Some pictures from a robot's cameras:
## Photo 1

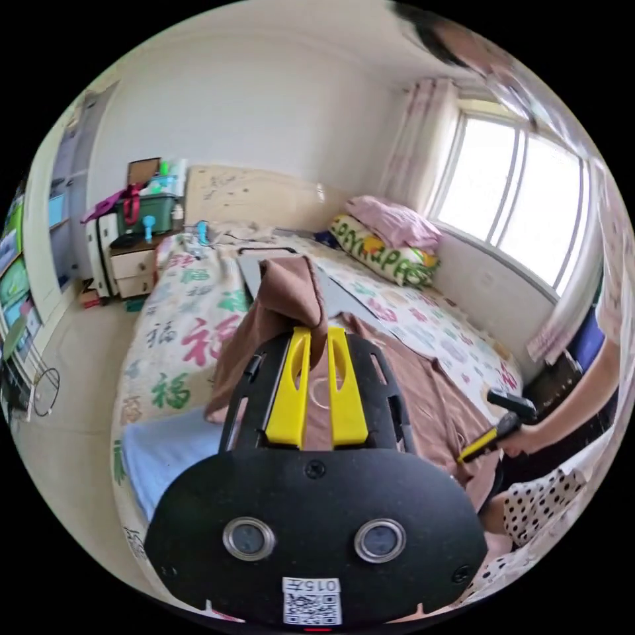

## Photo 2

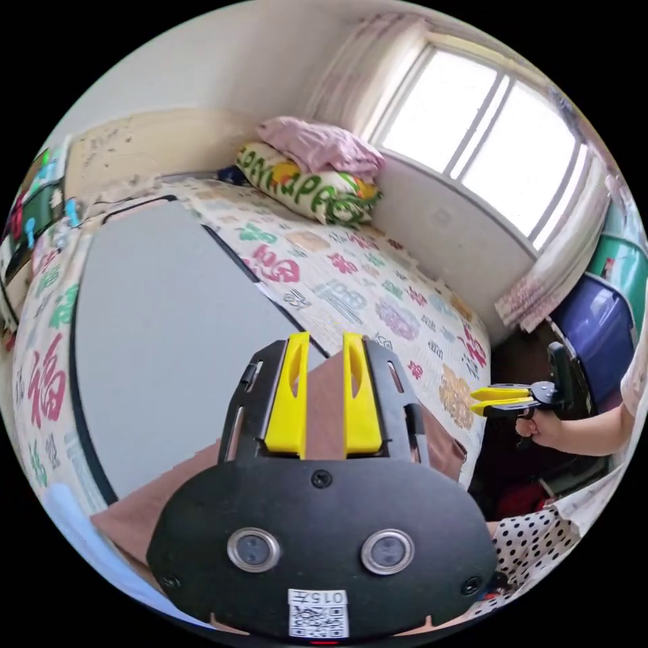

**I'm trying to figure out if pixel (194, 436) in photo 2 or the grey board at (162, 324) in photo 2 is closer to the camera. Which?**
That's pixel (194, 436) in photo 2.

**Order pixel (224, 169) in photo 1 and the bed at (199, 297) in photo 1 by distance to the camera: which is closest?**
The closer one is the bed at (199, 297) in photo 1.

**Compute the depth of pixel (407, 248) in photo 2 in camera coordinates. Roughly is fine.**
It's 143cm away.

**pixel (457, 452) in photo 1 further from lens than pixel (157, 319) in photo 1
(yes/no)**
No.

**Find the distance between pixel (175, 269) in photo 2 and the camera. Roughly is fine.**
The camera is 45cm from pixel (175, 269) in photo 2.

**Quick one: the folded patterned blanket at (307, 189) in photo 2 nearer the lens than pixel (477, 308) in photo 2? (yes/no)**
Yes.

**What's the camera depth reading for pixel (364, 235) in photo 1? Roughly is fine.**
Pixel (364, 235) in photo 1 sits about 173cm away.

